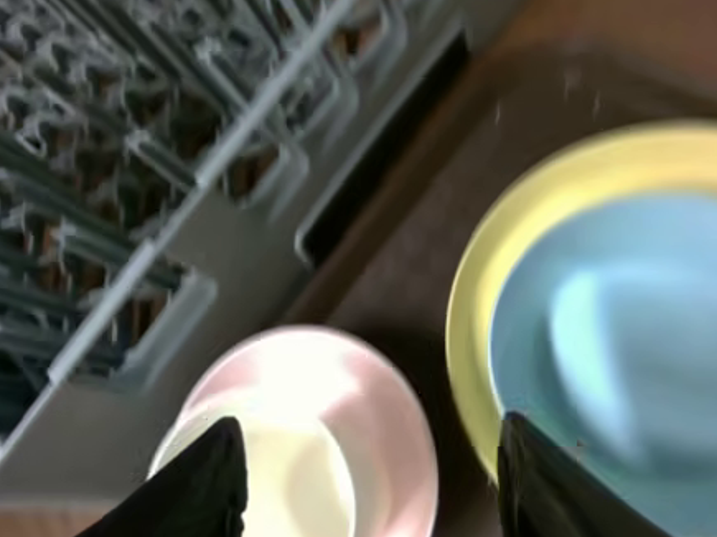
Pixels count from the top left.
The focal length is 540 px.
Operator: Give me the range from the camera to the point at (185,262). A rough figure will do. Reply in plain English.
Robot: About 22 cm.
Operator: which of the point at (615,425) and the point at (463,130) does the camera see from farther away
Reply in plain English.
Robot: It would be the point at (463,130).
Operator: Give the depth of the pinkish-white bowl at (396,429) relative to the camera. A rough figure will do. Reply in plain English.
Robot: I'd estimate 21 cm.
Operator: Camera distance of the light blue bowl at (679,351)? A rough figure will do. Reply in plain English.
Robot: Somewhere near 22 cm.
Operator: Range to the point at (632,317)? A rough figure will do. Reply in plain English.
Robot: I'd say 23 cm.
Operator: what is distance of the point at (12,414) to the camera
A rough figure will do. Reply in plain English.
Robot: Somewhere near 28 cm.
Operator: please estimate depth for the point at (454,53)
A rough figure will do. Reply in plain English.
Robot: Maybe 28 cm.
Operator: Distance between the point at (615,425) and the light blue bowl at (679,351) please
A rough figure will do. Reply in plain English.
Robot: 4 cm or so.
